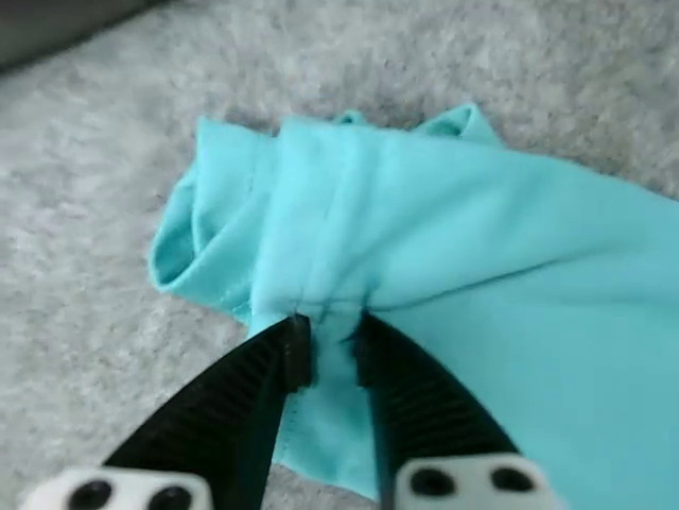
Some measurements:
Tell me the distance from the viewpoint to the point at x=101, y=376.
Roughly 5.0 inches.
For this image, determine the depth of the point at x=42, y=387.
Roughly 5.0 inches.
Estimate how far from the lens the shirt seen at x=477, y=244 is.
Roughly 4.3 inches.
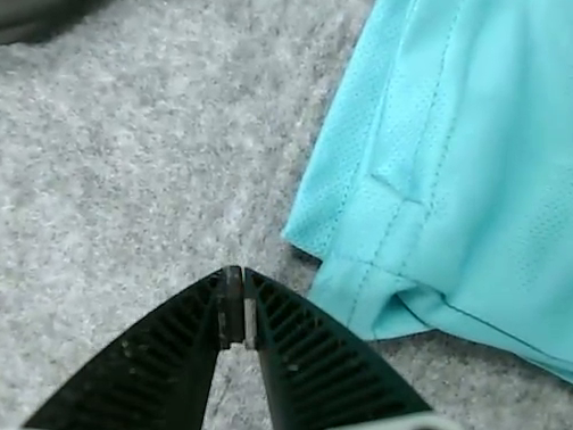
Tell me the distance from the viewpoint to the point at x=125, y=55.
Roughly 5.4 inches.
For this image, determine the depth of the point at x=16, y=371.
Roughly 5.9 inches.
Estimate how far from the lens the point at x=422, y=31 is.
Roughly 4.9 inches.
